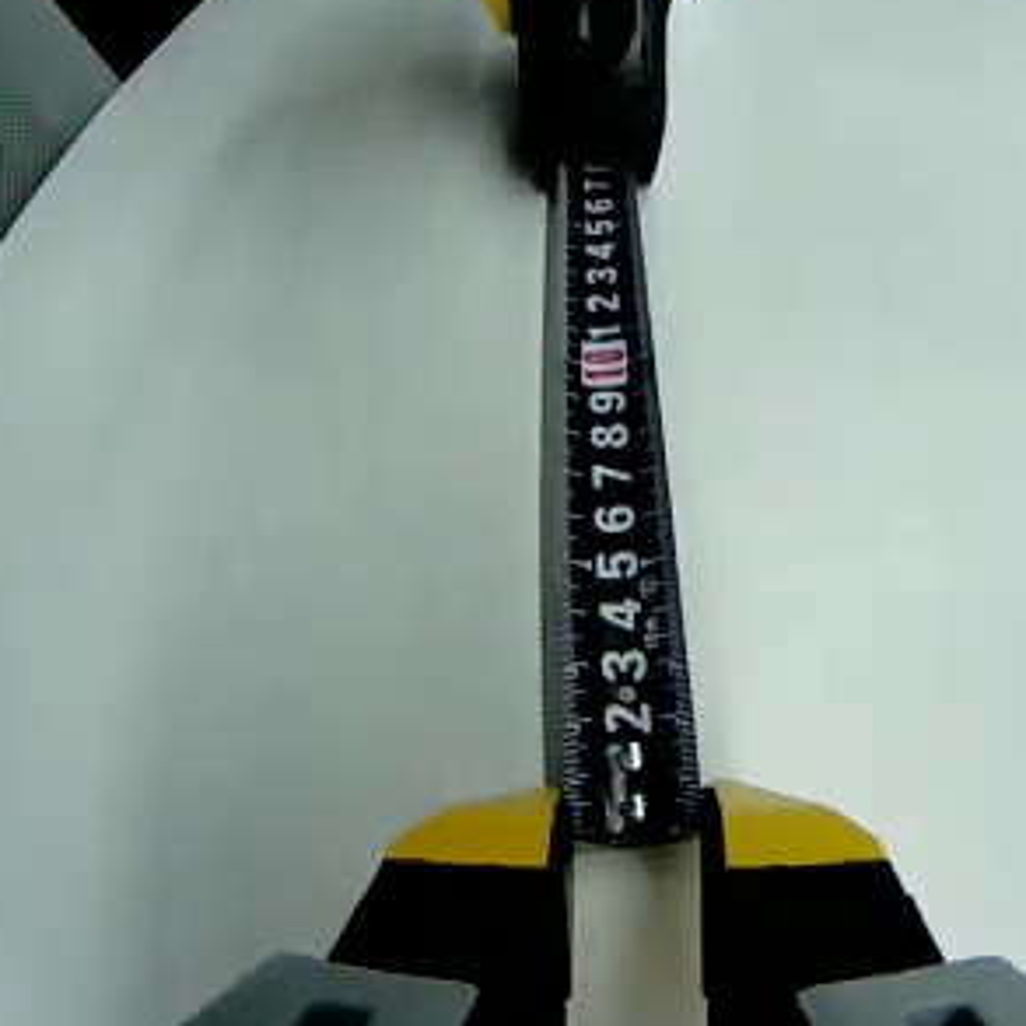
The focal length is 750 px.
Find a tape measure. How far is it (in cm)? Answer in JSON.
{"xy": [618, 635], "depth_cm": 13.0}
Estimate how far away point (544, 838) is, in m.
0.086
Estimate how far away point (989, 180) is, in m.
0.238
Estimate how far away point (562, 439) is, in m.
0.157
